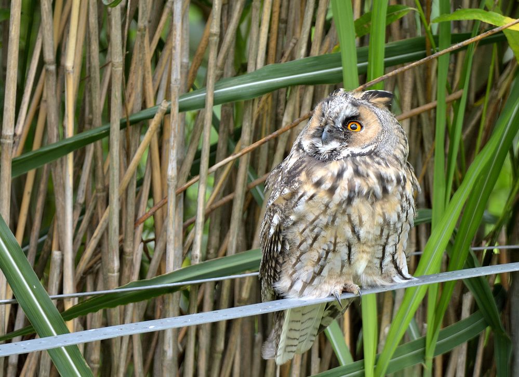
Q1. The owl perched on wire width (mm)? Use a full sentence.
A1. The owl perched on wire has a width of 168 mm.

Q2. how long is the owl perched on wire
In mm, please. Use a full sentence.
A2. Measured along its longest side, the owl perched on wire is about 330 mm.

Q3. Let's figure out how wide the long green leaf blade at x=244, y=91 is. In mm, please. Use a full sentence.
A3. The width across the long green leaf blade at x=244, y=91 works out to 28 mm.

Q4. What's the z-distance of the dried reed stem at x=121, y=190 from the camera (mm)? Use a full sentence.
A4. The dried reed stem at x=121, y=190 has a depth from the camera of 1041 mm.

